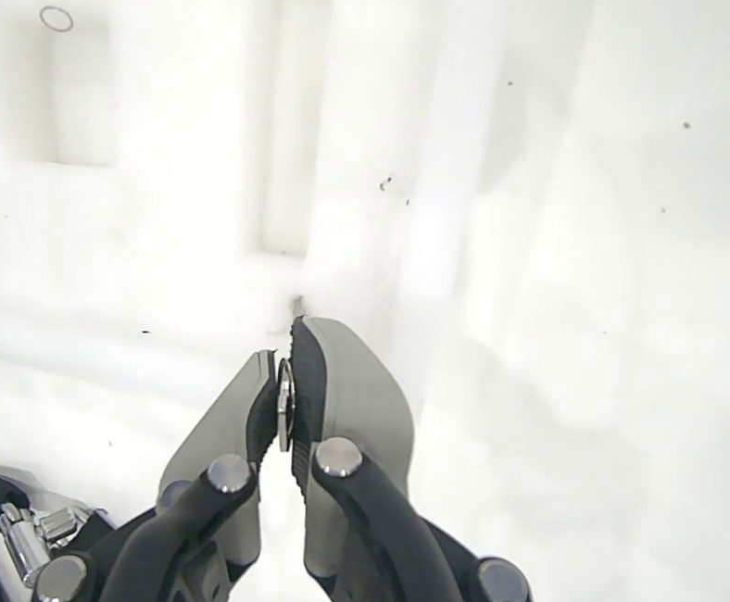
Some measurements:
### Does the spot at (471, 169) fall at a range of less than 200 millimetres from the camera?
yep

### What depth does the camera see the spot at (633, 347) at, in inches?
6.7 inches from the camera.

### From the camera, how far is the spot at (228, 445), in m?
It's 0.089 metres away.

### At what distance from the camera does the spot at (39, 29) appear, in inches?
Maybe 5.6 inches.

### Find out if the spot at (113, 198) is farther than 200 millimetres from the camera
nope

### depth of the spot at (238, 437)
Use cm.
Its depth is about 9.1 centimetres.

